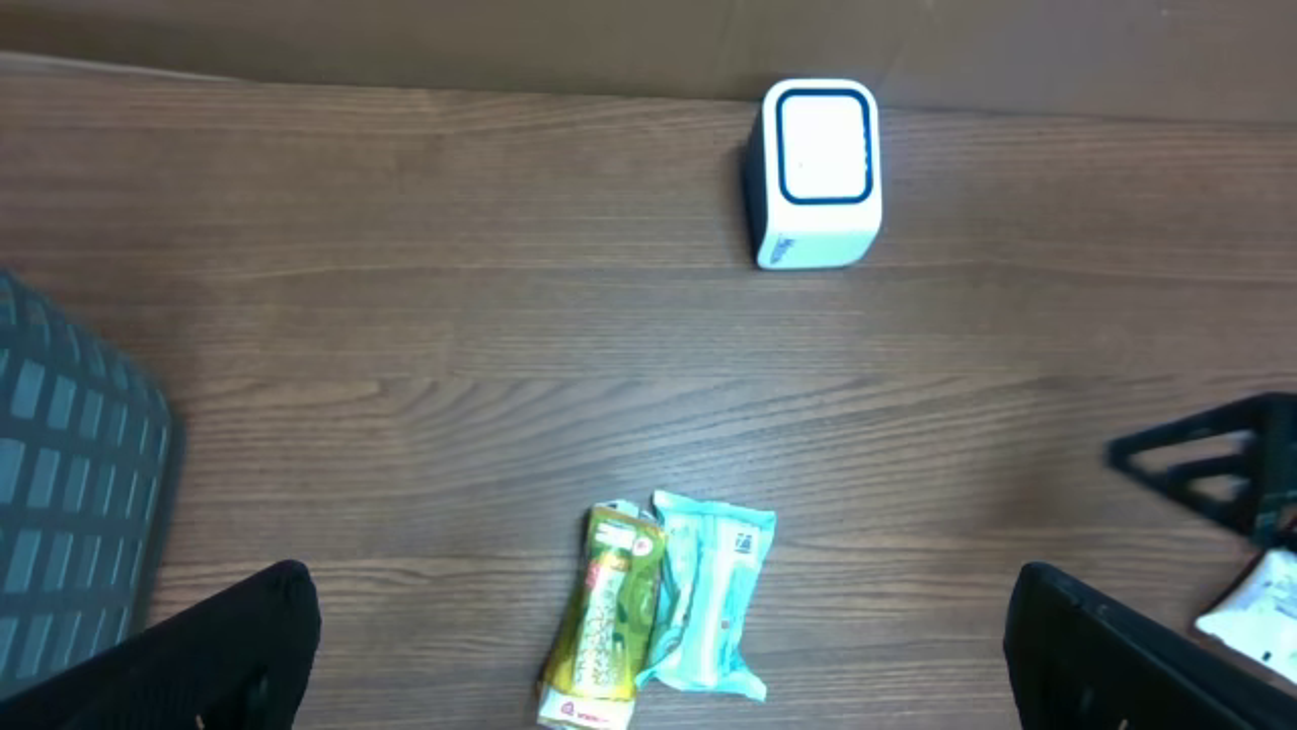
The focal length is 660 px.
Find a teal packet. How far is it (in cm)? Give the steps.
Position in the image: (718, 534)
Opposite edges: (700, 691), (717, 503)
Size in pixels = √((717 − 700)² + (691 − 503)²) = 189 px
Real size ≈ 12.0 cm
Depth = focal length × real size / size in pixels = 660 × 12.0 / 189 = 41.9 cm
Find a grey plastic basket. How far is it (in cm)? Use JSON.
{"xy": [92, 439], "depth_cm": 33.2}
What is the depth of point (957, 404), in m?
0.518
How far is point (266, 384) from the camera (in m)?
0.460
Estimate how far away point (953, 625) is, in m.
0.465
